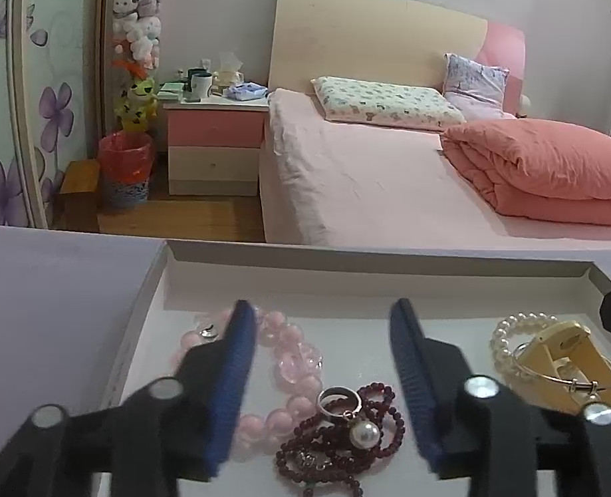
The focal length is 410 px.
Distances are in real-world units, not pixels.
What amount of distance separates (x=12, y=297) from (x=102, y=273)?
69 millimetres

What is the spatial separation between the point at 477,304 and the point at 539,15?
2.597 meters

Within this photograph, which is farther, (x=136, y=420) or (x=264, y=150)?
(x=264, y=150)

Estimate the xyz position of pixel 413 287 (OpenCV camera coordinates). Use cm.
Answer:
(7.2, 2.7, 26.7)

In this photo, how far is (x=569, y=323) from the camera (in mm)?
200

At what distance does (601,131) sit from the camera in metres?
2.445

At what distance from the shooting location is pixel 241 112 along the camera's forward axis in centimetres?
172.0

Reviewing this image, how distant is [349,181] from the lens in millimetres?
1191

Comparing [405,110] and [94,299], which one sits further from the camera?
[405,110]

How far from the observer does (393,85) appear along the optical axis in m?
1.927

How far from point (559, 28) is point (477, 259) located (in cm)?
269.9

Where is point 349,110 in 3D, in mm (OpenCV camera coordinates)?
(182, -573, 1631)

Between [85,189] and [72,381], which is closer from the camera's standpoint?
[72,381]

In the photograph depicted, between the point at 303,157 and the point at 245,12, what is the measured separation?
1.042 m

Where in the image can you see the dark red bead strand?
(339, 450)

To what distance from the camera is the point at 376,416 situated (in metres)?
0.186

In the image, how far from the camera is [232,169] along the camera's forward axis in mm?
1867

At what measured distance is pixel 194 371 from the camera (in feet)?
0.291

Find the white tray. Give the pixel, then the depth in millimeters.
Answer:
(379, 274), 266 millimeters
